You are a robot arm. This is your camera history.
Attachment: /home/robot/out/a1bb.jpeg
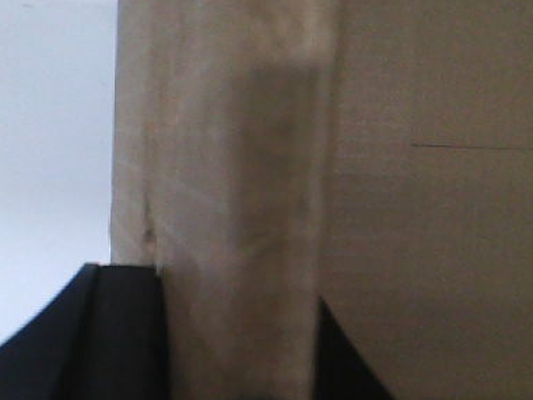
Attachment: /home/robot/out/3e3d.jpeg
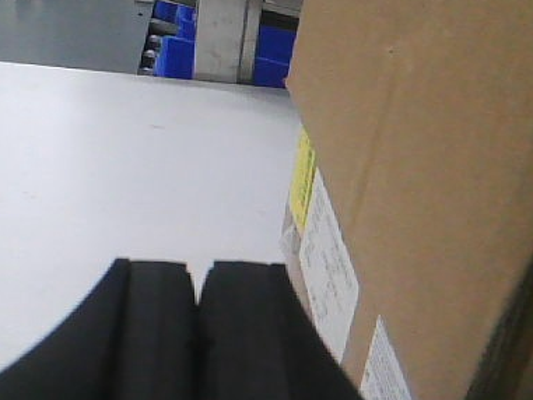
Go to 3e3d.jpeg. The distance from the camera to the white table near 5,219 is 441 millimetres.
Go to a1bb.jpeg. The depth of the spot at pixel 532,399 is 380 millimetres.
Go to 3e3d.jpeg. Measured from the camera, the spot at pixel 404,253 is 163 millimetres away.
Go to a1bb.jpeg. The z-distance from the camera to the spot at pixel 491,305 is 367 millimetres.
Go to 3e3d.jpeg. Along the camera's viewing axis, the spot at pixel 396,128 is 170 millimetres out.
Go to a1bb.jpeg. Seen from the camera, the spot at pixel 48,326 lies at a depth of 91 millimetres.
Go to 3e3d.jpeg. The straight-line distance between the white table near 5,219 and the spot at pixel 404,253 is 343 millimetres.
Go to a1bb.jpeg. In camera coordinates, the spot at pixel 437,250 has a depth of 358 millimetres.
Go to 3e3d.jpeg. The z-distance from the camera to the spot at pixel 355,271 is 220 millimetres.
